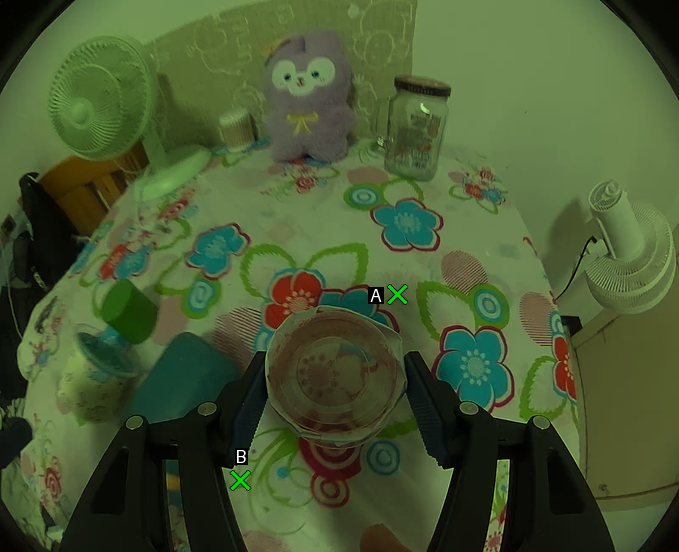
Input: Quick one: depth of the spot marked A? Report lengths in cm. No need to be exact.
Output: The spot marked A lies at roughly 23 cm from the camera.
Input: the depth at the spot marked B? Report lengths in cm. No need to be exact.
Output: From the look of it, the spot marked B is 15 cm from the camera.
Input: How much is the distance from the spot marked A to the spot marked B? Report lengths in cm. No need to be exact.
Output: Between the spot marked A and the spot marked B, the distance is 20 cm.
